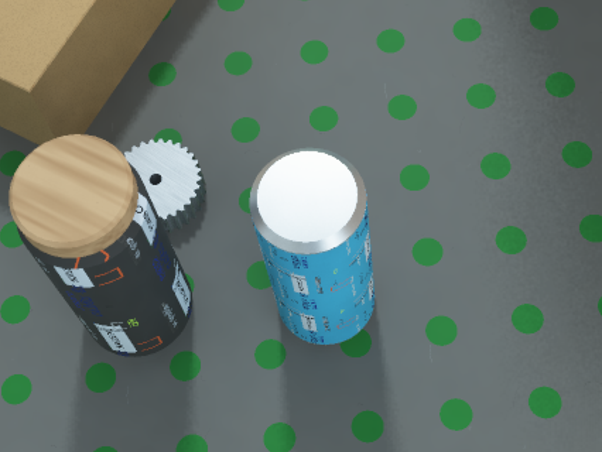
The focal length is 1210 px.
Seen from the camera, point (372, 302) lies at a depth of 64.5 cm.
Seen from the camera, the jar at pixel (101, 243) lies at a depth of 52.9 cm.
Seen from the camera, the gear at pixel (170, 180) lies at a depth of 68.2 cm.
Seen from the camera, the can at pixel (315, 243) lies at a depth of 53.4 cm.
